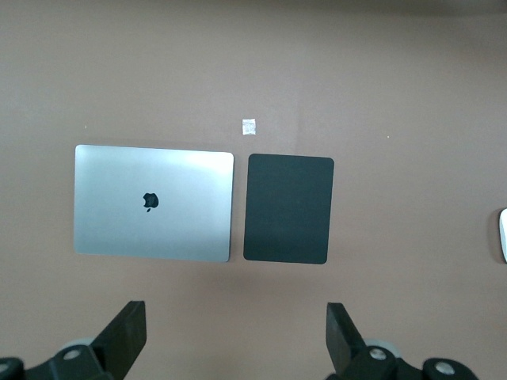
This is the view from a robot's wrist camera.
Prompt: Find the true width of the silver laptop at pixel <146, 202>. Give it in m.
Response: around 0.209 meters

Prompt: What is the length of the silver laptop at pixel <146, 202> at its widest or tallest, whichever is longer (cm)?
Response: around 30.5 centimeters

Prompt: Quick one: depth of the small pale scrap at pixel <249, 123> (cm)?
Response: around 58.2 centimeters

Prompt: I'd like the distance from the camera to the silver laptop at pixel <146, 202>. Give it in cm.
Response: around 58.8 centimeters

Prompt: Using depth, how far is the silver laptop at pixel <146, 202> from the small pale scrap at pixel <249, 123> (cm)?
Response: around 24.7 centimeters

